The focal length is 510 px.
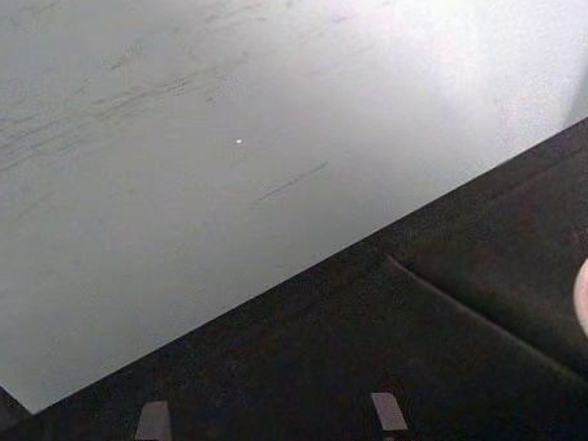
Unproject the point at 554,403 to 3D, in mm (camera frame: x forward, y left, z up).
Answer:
(277, -134, -95)

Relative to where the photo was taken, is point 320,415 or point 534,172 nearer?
point 320,415

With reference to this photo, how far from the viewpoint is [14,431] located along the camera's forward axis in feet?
1.23

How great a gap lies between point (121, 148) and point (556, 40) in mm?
714

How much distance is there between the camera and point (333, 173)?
76.8cm

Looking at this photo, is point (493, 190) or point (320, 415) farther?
point (493, 190)

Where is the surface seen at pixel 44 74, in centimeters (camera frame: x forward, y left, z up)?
(57.1, 29.1, 17.0)

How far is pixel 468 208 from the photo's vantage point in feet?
1.45

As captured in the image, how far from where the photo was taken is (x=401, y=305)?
370 millimetres

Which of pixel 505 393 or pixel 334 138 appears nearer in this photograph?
pixel 505 393

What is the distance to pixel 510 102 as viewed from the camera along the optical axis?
86.8 centimetres

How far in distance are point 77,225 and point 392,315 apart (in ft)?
1.46

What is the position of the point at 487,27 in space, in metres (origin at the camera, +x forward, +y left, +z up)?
(0.802, -0.293, 0.294)

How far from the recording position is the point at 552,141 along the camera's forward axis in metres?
0.50

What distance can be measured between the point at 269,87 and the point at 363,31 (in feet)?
0.52

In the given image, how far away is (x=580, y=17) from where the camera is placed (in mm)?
870

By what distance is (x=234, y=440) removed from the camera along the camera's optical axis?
313 mm

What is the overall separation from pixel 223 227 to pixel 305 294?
33.1 cm

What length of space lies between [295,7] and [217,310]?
1.438ft

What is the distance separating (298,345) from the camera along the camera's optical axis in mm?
366

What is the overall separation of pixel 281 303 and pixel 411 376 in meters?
0.13

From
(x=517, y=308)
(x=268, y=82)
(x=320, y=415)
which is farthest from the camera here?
(x=268, y=82)

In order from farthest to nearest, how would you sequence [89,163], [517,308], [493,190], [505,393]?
[89,163] → [493,190] → [517,308] → [505,393]
